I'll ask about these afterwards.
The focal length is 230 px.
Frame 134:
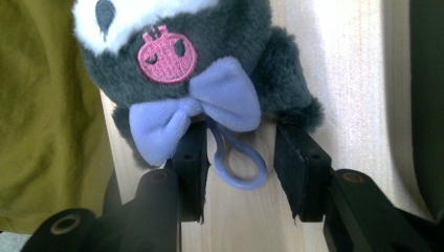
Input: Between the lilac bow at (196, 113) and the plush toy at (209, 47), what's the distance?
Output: The lilac bow at (196, 113) and the plush toy at (209, 47) sit about 1.1 in from each other.
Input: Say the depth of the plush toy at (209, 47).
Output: The depth of the plush toy at (209, 47) is 3.0 in.
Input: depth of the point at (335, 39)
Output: The range from the camera to the point at (335, 39) is 3.9 in.
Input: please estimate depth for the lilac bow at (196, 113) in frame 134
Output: The lilac bow at (196, 113) in frame 134 appears at a camera distance of 3.6 in.
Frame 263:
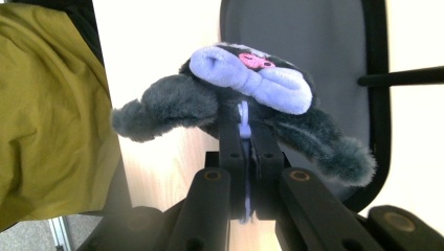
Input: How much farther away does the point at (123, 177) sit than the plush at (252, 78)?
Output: The distance from the camera to the point at (123, 177) exceeds that to the plush at (252, 78) by 11.0 in.
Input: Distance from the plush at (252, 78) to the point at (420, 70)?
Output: The straight-line distance between the point at (420, 70) and the plush at (252, 78) is 5.6 in.
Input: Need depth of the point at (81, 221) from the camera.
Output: Along the camera's viewing axis, the point at (81, 221) is 52.9 in out.
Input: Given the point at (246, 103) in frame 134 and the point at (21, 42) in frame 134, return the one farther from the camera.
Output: Comparing how far the point at (246, 103) in frame 134 and the point at (21, 42) in frame 134 are from the camera, the farther is the point at (21, 42) in frame 134.
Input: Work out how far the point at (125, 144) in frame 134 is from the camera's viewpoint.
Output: The camera sees the point at (125, 144) in frame 134 at a depth of 5.5 in.
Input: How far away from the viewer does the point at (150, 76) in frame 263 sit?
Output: Relative to the camera, the point at (150, 76) in frame 263 sits at a depth of 11.0 in.
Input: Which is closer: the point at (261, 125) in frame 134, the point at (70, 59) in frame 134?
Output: In the depth comparison of the point at (261, 125) in frame 134 and the point at (70, 59) in frame 134, the closer one is the point at (261, 125) in frame 134.
